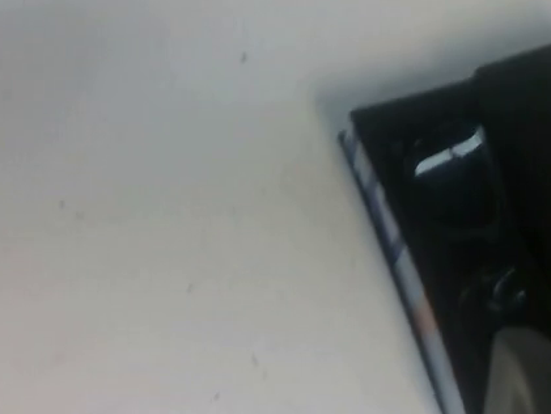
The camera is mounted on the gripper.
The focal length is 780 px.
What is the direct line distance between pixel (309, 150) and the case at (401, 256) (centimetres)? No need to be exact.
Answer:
About 8 centimetres.
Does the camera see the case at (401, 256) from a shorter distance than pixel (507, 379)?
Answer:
No.
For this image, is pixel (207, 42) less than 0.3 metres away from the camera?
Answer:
No.
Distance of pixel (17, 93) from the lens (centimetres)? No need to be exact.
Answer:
About 40 centimetres.
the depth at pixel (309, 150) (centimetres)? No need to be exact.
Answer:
About 39 centimetres.
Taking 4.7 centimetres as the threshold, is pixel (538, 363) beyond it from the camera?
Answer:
Yes.
